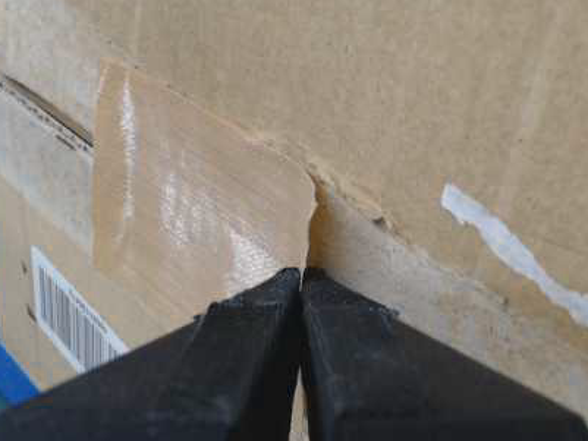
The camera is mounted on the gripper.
camera to the point at (132, 323) distance pls
Measure in mm.
Answer:
210
camera to the point at (40, 268) distance pls
Measure in mm.
Answer:
255
How far does the camera sit from the point at (31, 207) in mm?
Answer:
244
how far away is the point at (12, 164) from the camera in this shot
Measure in mm.
Answer:
245
is the point at (43, 257) behind the point at (54, 81) depth-wise
Write 1 for yes and 0 for no.
Answer:
1
